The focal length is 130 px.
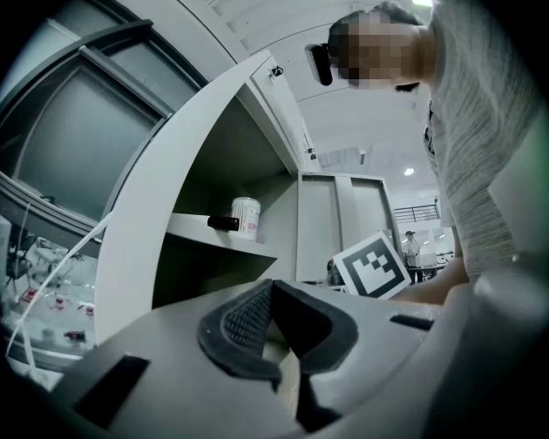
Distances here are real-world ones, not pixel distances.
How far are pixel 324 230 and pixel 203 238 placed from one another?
253mm

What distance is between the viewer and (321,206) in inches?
12.54

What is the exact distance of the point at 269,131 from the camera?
23.2 centimetres

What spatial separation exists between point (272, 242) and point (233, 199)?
24.5cm

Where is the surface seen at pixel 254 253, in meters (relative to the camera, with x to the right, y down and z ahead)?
(-0.035, 0.062, 0.231)

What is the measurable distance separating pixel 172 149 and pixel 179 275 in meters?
0.49

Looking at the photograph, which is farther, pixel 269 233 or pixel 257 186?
pixel 257 186

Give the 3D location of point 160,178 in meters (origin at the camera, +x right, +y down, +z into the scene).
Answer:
(-0.065, -0.024, 0.060)

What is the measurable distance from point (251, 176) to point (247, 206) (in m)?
0.22

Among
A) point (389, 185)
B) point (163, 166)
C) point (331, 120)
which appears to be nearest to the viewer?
point (163, 166)

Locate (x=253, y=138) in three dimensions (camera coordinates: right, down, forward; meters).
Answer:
(-0.050, -0.188, 0.277)

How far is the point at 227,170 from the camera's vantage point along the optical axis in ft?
1.29

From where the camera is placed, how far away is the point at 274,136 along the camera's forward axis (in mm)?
244

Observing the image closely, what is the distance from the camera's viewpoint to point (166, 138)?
60mm

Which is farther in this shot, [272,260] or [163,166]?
[272,260]

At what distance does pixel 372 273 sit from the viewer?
0.10 m

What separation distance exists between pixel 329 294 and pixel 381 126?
2.40 metres

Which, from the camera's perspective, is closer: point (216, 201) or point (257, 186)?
point (257, 186)

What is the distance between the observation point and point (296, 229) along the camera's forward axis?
312 millimetres

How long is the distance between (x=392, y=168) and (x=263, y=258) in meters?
4.06

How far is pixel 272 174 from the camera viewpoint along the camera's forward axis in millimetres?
404

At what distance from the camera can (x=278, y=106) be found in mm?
252

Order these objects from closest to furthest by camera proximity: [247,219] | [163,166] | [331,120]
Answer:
[163,166] < [247,219] < [331,120]
